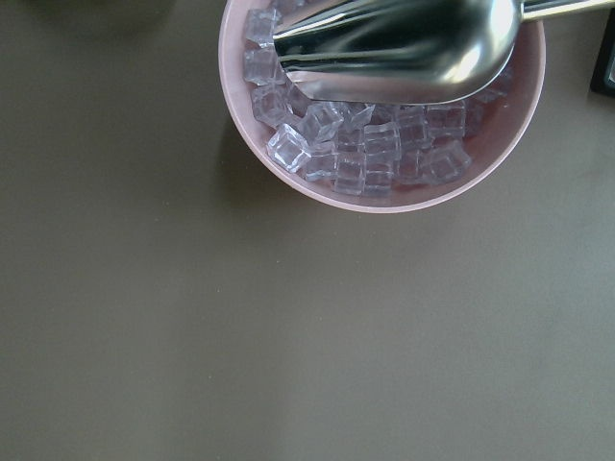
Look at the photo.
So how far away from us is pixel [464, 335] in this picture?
34.9 cm
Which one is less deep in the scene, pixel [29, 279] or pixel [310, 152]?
pixel [310, 152]
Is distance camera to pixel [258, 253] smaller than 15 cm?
no
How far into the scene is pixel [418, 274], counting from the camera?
35.3 cm
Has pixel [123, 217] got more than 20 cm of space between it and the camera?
yes
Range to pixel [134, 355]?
35.6 cm
